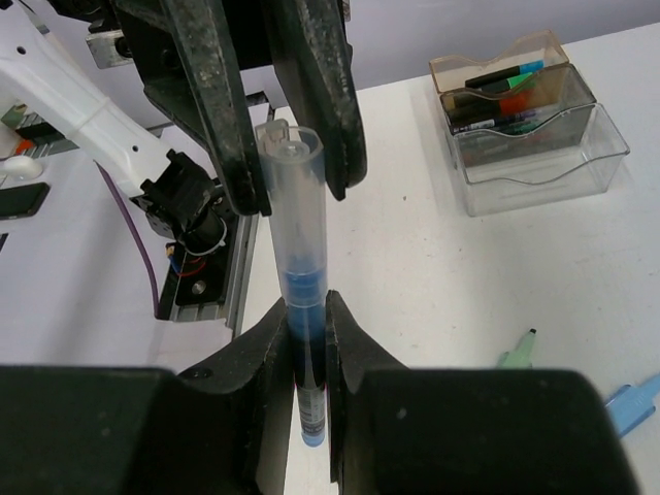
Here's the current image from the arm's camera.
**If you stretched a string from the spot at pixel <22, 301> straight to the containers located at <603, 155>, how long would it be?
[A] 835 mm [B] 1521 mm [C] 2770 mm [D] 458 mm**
A

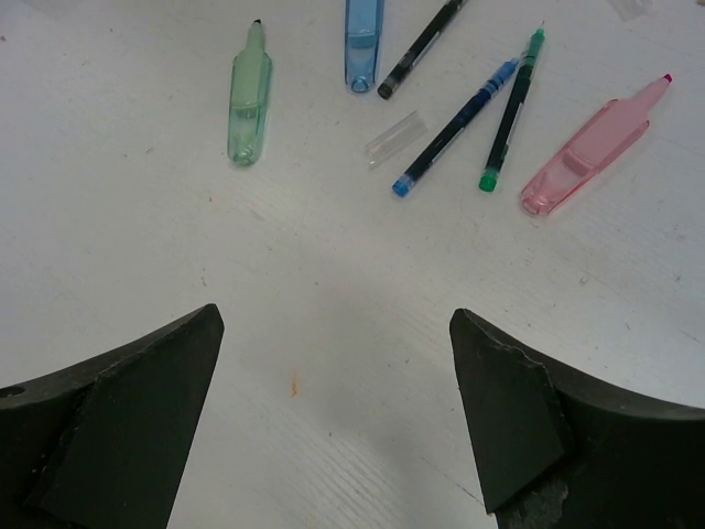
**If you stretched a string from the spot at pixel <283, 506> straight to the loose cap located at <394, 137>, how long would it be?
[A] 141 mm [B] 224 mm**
B

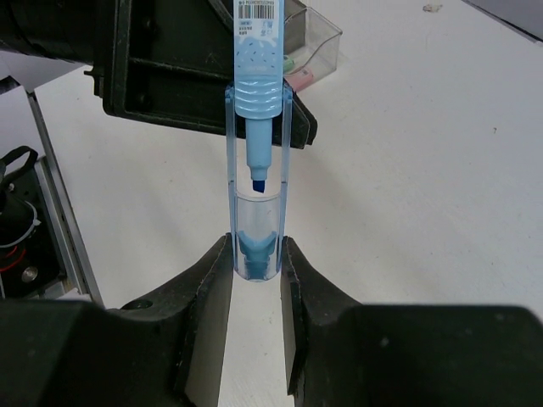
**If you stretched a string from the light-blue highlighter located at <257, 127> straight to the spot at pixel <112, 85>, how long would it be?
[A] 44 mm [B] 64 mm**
B

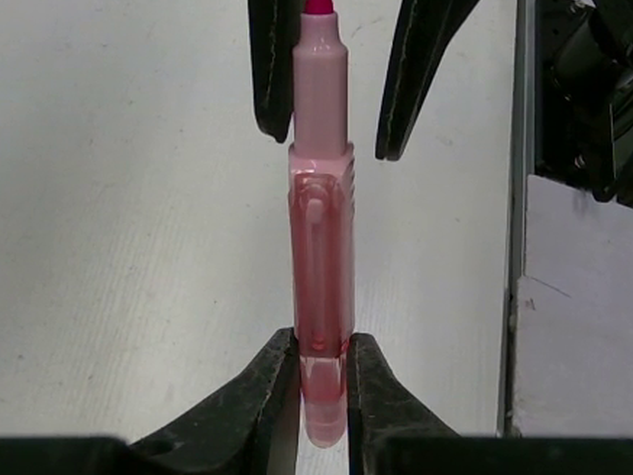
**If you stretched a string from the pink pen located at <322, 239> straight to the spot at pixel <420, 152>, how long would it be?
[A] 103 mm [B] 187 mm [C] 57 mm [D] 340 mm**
D

